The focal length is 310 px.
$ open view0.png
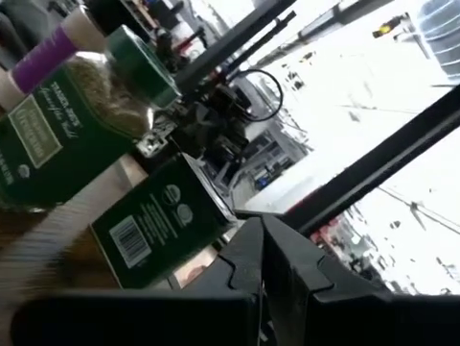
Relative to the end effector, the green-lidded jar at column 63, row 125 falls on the left.
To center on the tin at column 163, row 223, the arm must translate left.
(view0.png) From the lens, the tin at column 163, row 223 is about nineteen centimetres away.
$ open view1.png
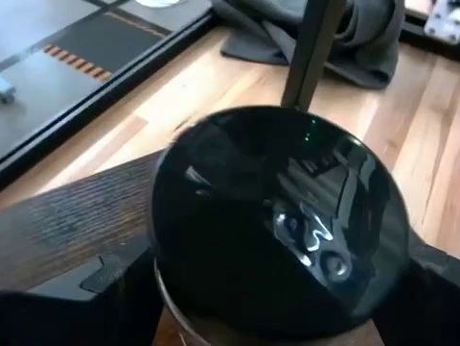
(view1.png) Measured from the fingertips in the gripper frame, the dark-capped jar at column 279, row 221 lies zero centimetres to the right, two centimetres up and three centimetres back.
